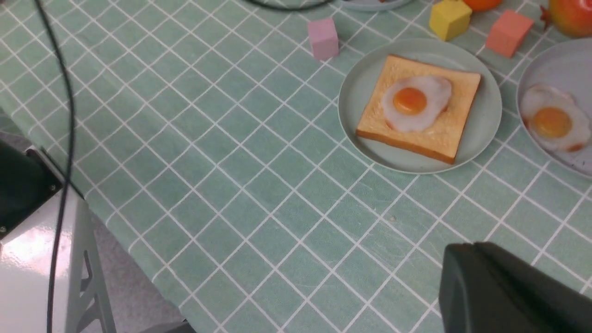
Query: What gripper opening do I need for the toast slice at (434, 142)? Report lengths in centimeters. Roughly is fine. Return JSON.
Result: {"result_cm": 11}
